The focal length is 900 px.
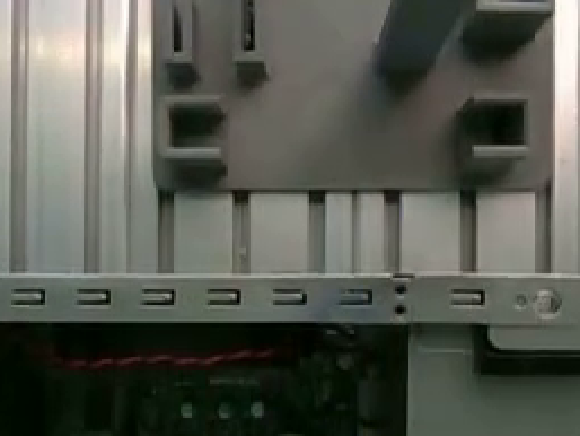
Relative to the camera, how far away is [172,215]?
475 mm

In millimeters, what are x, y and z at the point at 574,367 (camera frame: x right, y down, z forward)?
(99, 52, 308)

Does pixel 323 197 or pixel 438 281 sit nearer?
pixel 438 281

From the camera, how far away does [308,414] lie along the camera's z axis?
446 millimetres

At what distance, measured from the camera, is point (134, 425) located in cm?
44.6

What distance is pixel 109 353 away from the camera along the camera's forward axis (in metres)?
0.309

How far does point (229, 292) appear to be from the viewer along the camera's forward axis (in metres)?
0.298

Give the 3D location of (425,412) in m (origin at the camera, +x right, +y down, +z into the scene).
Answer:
(0.048, 0.068, 0.308)

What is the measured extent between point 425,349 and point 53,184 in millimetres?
247

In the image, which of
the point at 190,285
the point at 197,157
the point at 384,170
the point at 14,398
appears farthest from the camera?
the point at 384,170

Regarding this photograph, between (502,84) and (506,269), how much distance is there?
9.6cm

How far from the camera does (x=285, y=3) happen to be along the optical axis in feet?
1.567

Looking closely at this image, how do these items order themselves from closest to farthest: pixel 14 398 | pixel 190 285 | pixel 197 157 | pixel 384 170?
pixel 190 285 < pixel 14 398 < pixel 197 157 < pixel 384 170

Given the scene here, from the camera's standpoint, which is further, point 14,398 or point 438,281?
point 14,398

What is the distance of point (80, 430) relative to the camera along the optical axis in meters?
0.446

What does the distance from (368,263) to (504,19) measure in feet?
0.448

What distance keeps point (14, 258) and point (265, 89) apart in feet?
0.521

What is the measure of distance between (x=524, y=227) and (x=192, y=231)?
0.174m

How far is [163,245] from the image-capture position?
0.472m

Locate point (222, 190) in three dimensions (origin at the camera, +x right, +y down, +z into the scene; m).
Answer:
(-0.035, -0.013, 0.473)

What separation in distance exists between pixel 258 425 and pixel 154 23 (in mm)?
215

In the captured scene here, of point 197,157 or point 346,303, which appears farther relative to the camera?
point 197,157

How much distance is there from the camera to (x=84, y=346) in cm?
31.3
